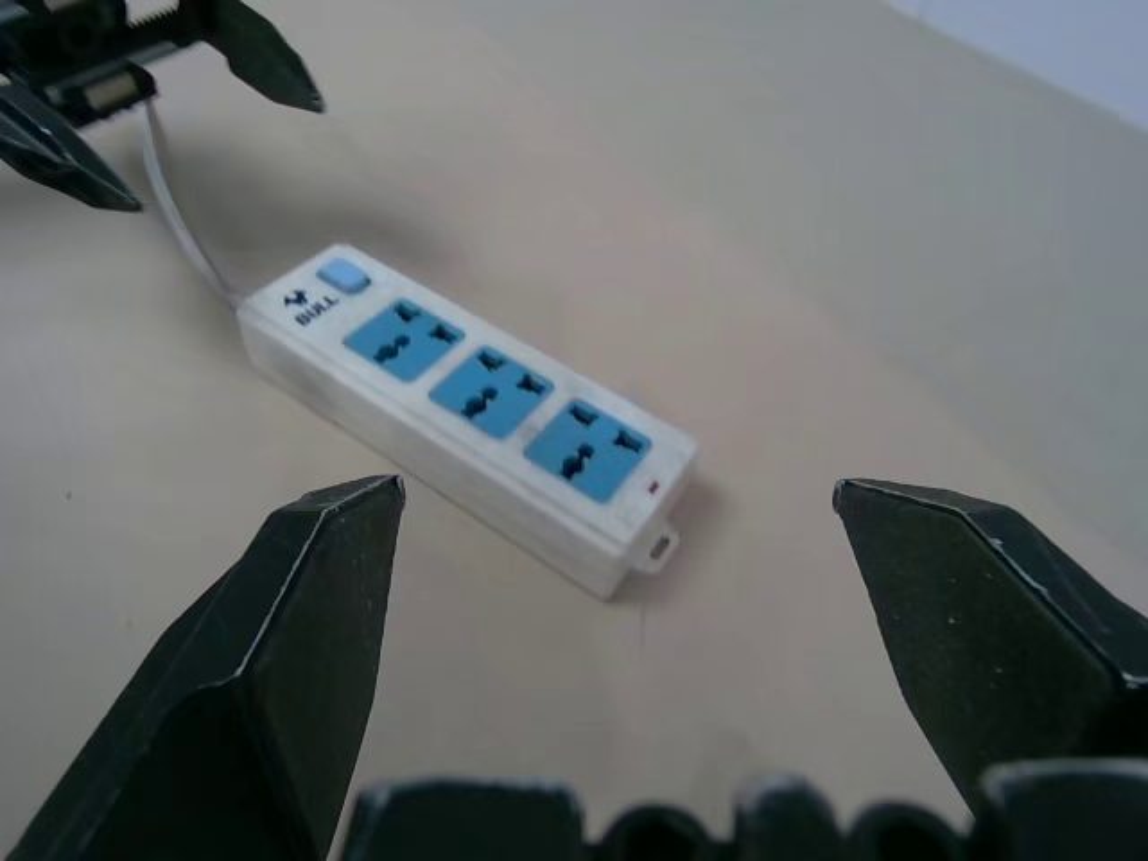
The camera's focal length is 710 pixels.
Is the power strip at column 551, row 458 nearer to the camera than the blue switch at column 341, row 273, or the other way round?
power strip
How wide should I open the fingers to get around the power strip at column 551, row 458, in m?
0.061
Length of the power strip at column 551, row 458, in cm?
17.8
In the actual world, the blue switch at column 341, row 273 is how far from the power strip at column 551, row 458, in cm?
11.5
